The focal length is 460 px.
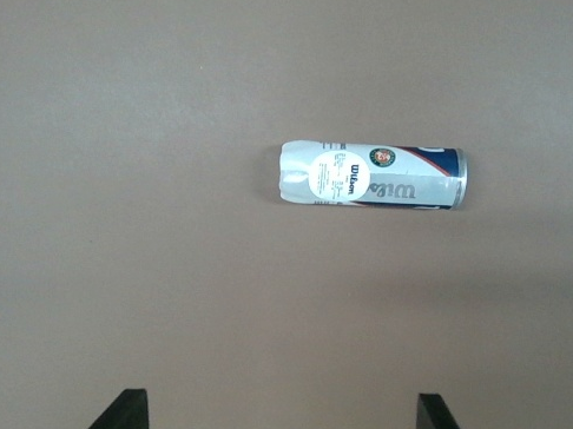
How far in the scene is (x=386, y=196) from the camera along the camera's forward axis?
1.742ft

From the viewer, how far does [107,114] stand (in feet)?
1.990

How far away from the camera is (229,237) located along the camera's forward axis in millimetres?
617

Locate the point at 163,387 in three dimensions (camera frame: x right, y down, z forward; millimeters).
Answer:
(-177, 249, 651)

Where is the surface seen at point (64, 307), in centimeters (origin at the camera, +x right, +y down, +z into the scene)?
(-30.9, 13.0, 64.5)

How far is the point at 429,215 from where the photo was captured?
59.5 centimetres

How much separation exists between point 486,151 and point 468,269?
0.157 metres

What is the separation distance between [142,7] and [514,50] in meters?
0.463

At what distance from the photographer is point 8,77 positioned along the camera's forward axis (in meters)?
0.609

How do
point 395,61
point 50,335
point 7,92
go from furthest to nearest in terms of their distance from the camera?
1. point 50,335
2. point 7,92
3. point 395,61

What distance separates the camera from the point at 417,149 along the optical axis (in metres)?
0.537

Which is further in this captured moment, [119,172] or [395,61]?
[119,172]

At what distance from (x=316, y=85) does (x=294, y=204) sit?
0.502 feet

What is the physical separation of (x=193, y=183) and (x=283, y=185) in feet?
0.452

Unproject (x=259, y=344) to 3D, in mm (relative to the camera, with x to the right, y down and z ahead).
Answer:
(-37, 183, 633)

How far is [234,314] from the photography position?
24.81 inches

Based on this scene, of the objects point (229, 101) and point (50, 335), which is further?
point (50, 335)

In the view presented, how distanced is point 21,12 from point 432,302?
64.1 cm

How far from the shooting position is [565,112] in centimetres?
56.8

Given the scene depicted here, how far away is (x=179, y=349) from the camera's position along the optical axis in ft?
2.106

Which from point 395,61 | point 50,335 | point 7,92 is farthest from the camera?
point 50,335

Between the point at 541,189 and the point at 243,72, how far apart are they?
0.413 m
